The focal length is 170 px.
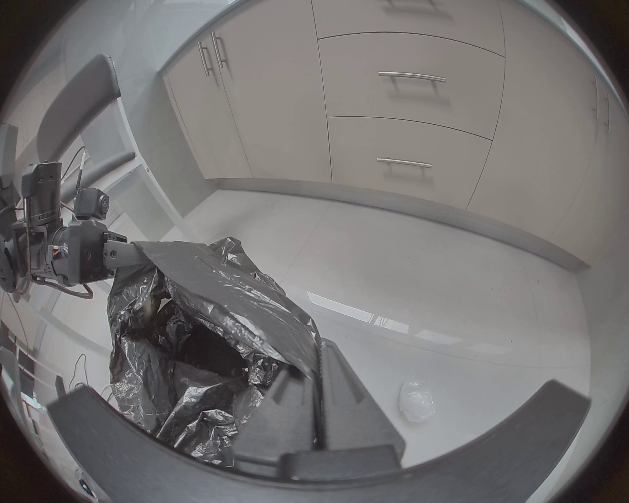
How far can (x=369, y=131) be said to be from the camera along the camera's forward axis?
0.39 metres

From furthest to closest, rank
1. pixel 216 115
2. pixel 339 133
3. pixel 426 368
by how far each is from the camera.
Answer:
pixel 216 115
pixel 339 133
pixel 426 368

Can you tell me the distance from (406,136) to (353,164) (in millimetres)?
176

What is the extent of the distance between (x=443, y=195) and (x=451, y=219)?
5.52 inches

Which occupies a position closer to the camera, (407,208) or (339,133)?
(339,133)

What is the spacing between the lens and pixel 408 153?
0.39m

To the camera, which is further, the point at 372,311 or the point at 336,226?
the point at 336,226

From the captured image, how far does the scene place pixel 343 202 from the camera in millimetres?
679

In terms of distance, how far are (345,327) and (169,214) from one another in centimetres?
63.5

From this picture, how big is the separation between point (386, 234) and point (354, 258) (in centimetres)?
15.4

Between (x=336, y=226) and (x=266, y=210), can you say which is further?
(x=266, y=210)

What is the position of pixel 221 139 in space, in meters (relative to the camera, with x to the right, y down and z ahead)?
(-0.402, -0.490, 0.599)

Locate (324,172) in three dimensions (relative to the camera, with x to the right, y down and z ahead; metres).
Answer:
(0.038, -0.273, 0.551)

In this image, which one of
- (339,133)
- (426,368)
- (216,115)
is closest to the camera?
(426,368)

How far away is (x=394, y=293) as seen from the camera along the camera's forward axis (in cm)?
39.9

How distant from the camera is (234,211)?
763 millimetres

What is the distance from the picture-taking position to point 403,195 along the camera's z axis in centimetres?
52.1

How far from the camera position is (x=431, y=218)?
543 millimetres

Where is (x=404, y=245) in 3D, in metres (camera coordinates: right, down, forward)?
(0.285, -0.019, 0.495)

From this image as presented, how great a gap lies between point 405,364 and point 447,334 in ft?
0.41

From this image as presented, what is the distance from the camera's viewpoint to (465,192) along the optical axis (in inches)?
14.75

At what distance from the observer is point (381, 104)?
325 millimetres

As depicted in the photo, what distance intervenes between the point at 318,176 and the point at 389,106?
32.2 cm
